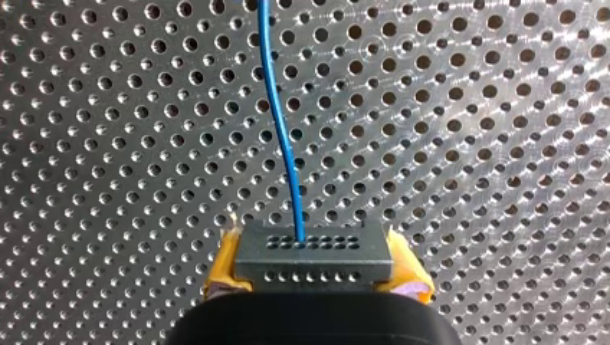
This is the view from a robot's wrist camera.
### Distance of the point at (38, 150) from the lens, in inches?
11.9

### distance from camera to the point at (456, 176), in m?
0.287

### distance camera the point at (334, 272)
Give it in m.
0.113

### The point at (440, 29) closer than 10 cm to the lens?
No.

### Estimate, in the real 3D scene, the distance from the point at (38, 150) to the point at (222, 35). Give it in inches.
6.1

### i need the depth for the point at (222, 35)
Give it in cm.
26.3

